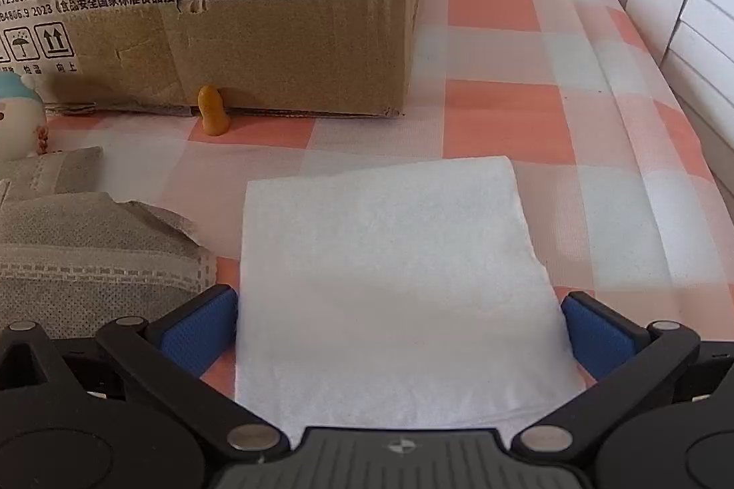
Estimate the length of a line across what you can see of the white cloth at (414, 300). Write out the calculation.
Physical size ≈ 9.6 cm
Edge pixels: (240, 301), (555, 300)
Size in pixels = √((555 − 240)² + (301 − 300)²) = 315 px
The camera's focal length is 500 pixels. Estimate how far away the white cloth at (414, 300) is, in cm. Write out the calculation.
Depth = focal length × physical size ÷ size in pixels = 500 × 9.6 ÷ 315 = 15.2 cm
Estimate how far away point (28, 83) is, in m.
0.200
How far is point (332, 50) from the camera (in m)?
0.184
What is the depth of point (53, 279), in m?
0.126
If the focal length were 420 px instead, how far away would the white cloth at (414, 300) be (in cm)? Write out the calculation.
Depth = focal length × physical size ÷ size in pixels = 420 × 9.6 ÷ 315 = 12.8 cm
